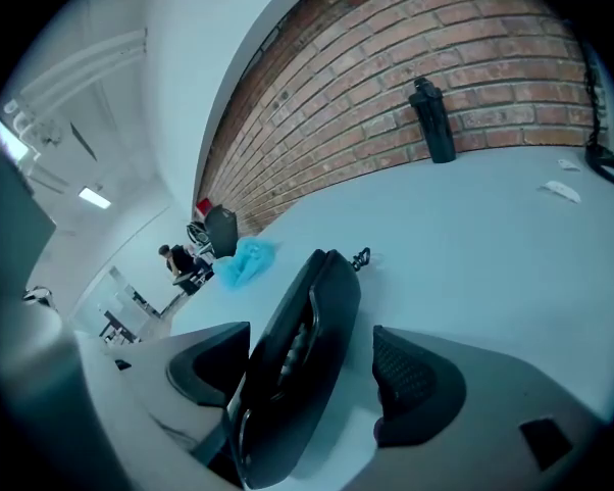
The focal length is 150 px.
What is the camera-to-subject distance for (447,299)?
0.103 m

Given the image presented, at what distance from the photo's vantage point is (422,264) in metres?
0.145

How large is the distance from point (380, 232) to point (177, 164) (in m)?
2.309

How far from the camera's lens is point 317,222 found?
40.5 cm

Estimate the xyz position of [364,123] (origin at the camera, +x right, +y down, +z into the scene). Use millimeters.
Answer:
(190, -411, 418)

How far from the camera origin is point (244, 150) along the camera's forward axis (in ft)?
2.813

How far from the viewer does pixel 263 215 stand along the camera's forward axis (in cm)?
127.4

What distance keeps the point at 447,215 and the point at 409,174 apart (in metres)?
0.247

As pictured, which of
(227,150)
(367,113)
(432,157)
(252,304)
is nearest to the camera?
(252,304)

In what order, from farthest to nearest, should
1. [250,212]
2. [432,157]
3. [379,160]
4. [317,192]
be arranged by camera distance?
[250,212]
[317,192]
[379,160]
[432,157]

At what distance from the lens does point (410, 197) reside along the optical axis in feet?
0.858

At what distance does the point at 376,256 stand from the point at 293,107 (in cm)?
68.0

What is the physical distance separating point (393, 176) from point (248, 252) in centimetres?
45.5

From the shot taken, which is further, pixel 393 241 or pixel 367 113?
pixel 367 113

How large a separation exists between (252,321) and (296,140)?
0.713 meters

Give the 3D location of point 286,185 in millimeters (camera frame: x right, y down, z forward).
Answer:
(-122, -351, 861)

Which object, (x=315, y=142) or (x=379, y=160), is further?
(x=315, y=142)

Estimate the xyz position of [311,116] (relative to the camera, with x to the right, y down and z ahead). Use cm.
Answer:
(1.6, -50.5, 50.4)

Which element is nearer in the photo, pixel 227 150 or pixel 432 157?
pixel 432 157

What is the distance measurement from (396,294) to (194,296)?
0.589 meters

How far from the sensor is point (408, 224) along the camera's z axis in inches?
8.22

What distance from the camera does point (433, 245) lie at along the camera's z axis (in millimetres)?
154

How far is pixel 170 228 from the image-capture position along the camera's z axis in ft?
11.086
